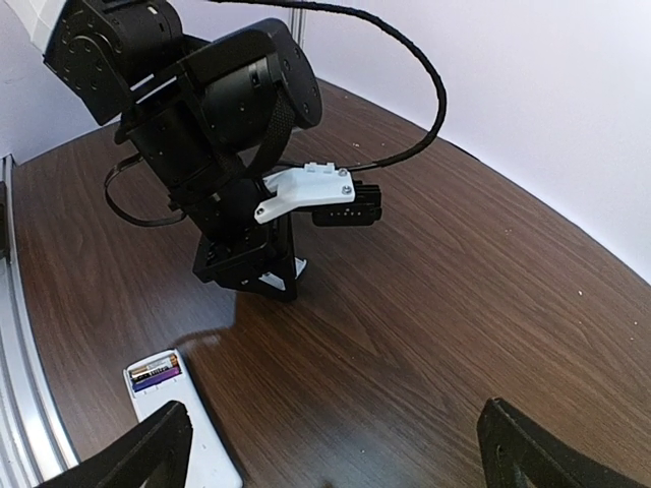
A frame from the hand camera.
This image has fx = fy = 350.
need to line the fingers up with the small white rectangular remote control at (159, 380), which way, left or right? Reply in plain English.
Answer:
Measured against the claw, the small white rectangular remote control at (159, 380) lies left.
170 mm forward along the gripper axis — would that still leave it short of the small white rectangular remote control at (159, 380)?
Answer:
No
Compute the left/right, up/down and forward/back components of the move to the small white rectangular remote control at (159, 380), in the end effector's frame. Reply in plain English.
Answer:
Measured from the fingertips in the gripper frame, the small white rectangular remote control at (159, 380) lies 141 mm left, 113 mm down and 113 mm forward.
